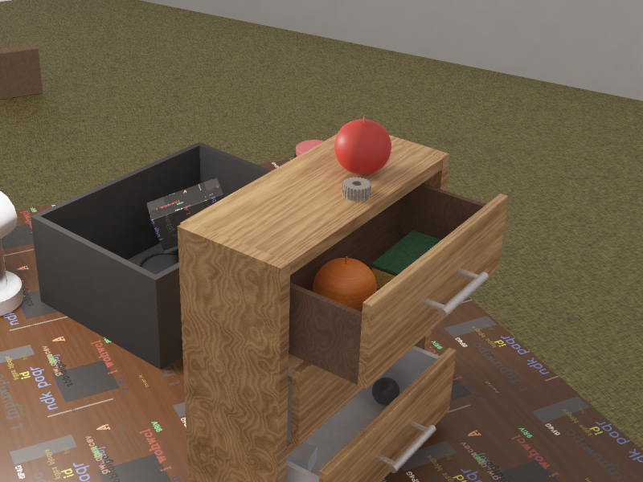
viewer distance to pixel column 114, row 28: 5.62 m.
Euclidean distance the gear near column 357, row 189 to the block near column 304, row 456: 0.40 m.
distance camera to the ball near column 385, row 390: 1.56 m.
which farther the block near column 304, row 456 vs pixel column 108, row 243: Pixel column 108, row 243.
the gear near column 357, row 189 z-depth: 1.29 m.
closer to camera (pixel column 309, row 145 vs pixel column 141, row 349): Pixel column 141, row 349.
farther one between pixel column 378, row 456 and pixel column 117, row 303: Pixel column 117, row 303.
